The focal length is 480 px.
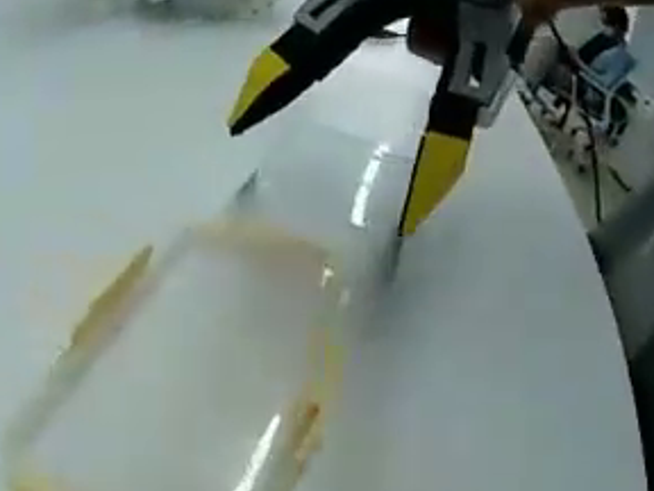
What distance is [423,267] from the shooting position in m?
0.304

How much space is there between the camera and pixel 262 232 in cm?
28.9

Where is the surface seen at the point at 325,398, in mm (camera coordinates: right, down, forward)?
(1, 68, 207)

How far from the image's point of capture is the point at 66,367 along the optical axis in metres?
0.181

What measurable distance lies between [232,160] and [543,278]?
24.9 centimetres

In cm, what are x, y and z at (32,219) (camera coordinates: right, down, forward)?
(-17.3, -1.9, 24.8)

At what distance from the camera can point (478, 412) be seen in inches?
8.79

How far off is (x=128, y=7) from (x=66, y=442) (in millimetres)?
794

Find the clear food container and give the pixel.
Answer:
(178, 410)

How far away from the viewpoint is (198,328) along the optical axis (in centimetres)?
21.9

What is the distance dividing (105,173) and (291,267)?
0.147 m

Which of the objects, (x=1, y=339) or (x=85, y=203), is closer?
(x=1, y=339)

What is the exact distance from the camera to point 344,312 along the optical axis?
0.252 m

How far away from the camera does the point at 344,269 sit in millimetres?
281

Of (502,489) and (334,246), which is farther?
(334,246)

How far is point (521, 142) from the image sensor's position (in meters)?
0.583

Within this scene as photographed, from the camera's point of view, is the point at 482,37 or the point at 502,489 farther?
the point at 482,37

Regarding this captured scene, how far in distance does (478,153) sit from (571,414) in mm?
323
